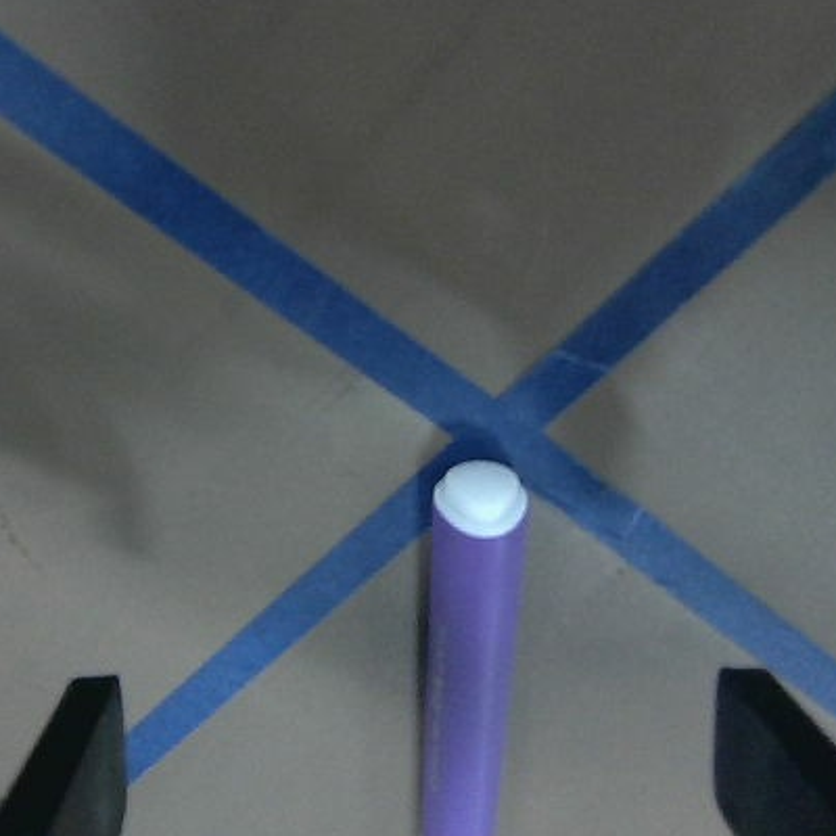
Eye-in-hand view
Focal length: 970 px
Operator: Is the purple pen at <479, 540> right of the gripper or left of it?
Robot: right
